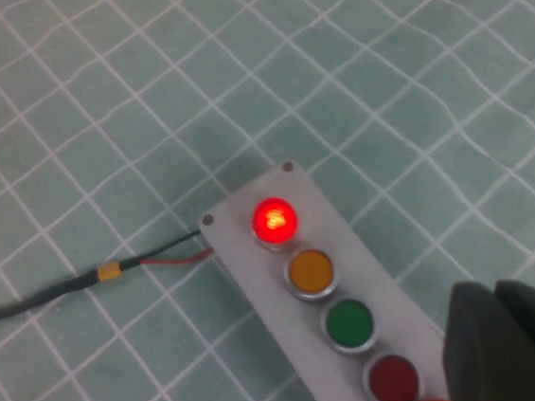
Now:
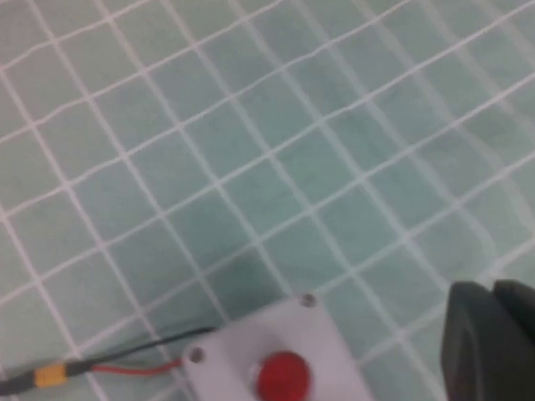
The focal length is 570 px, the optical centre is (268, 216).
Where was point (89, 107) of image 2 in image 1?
[102, 64]
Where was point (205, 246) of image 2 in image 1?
[210, 151]
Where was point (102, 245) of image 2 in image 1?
[130, 163]
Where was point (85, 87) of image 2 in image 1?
[96, 50]
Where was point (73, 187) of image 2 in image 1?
[100, 124]
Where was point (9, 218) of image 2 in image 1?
[56, 154]
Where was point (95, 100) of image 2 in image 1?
[105, 58]
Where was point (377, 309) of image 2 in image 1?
[357, 174]
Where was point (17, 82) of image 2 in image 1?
[44, 57]
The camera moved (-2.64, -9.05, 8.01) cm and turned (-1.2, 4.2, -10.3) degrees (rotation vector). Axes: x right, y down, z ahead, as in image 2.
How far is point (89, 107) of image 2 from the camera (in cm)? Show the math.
Same point in image 1: (102, 64)
Lens distortion: small
Without the rotation = (102, 64) rotated by (1.2, -4.2, 10.3) degrees = (87, 16)
Disparity in y = 16 − 107 = -91 px
Pixels from centre = 16 − 216 = -200 px
Depth = (focal length × move down − pixels from centre × move ahead) / disparity = (570 × (-9.05) − (-200) × 8.01) / (-91) = (-5158.5 − (-1602)) / (-91) = -3556.5 / (-91) = 39.1 cm
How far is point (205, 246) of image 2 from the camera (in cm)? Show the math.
Same point in image 1: (210, 151)
Lens distortion: small
Without the rotation = (210, 151) rotated by (1.2, -4.2, 10.3) degrees = (181, 125)
Disparity in y = 125 − 246 = -121 px
Pixels from centre = 125 − 216 = -91 px
Depth = (focal length × move down − pixels from centre × move ahead) / disparity = (570 × (-9.05) − (-91) × 8.01) / (-121) = (-5158.5 − (-728.91)) / (-121) = -4429.59 / (-121) = 36.6 cm
